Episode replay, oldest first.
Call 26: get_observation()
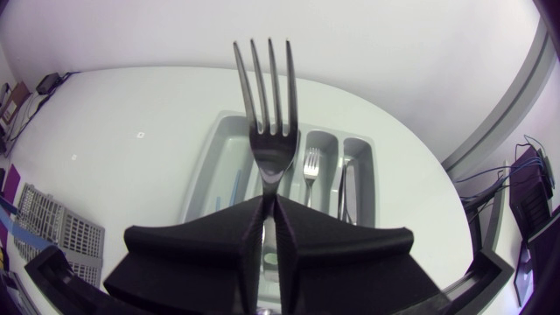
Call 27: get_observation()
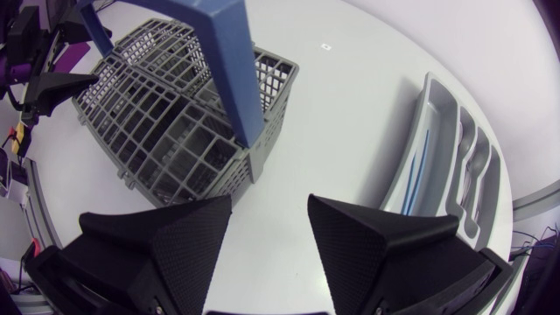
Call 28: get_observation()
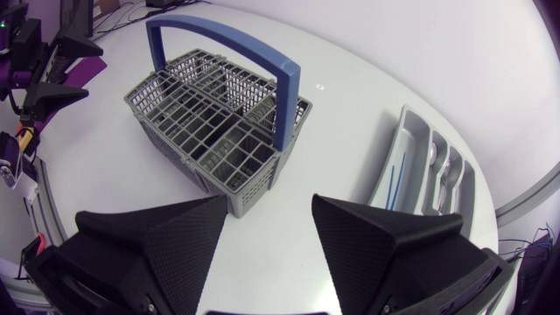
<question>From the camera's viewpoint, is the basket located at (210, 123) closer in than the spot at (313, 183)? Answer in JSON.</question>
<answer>{"answer": true}</answer>
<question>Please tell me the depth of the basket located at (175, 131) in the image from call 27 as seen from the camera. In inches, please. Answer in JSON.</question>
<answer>{"answer_in": 5.0}</answer>
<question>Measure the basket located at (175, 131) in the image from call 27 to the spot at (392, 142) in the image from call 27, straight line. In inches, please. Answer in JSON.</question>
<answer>{"answer_in": 11.3}</answer>
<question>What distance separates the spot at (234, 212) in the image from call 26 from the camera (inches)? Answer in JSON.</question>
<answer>{"answer_in": 2.7}</answer>
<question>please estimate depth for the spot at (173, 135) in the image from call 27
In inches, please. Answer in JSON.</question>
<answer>{"answer_in": 4.9}</answer>
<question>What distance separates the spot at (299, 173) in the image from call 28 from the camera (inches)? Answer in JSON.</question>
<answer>{"answer_in": 12.6}</answer>
